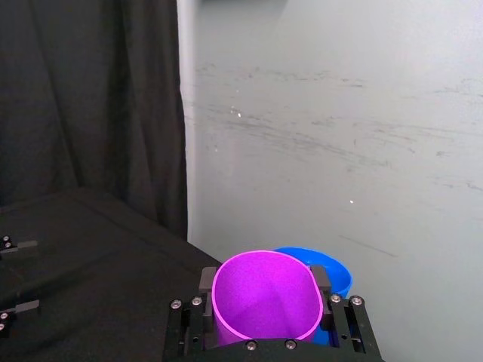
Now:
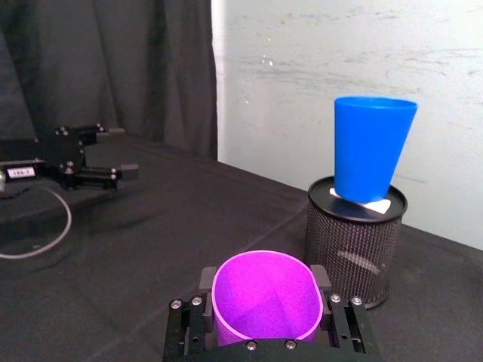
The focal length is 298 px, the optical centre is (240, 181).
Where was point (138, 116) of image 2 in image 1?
[98, 166]
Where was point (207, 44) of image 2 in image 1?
[174, 89]
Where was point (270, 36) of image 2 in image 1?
[238, 88]
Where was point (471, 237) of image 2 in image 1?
[442, 319]
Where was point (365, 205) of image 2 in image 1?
out of view
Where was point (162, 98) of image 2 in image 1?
[126, 146]
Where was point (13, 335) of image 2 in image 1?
out of view
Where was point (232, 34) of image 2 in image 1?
[201, 80]
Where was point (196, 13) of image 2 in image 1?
[162, 60]
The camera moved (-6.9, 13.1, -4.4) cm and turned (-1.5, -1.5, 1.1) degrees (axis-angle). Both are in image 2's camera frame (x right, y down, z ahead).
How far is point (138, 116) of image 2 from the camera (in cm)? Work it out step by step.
Match in image 1: (98, 166)
Lens distortion: small
Corrected for the turn = (98, 166) rotated by (1.5, 1.5, -1.1) degrees = (107, 161)
Parallax in y = 161 - 116 = 45 px
Pixels from centre = 161 - 181 = -20 px
Depth = (focal length * move down - pixels from centre * move ahead) / parallax = (298 * 13.1 - (-20) * (-4.4)) / 45 = (3903.8 - 88) / 45 = 3815.8 / 45 = 84.8 cm
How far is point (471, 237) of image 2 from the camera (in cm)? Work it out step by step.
Match in image 1: (442, 319)
Lens distortion: small
Corrected for the turn = (442, 319) rotated by (1.5, 1.5, -1.1) degrees = (454, 308)
Parallax in y = 308 - 237 = 71 px
Pixels from centre = 308 - 181 = 127 px
Depth = (focal length * move down - pixels from centre * move ahead) / parallax = (298 * 13.1 - 127 * (-4.4)) / 71 = (3903.8 - (-558.8)) / 71 = 4462.6 / 71 = 62.9 cm
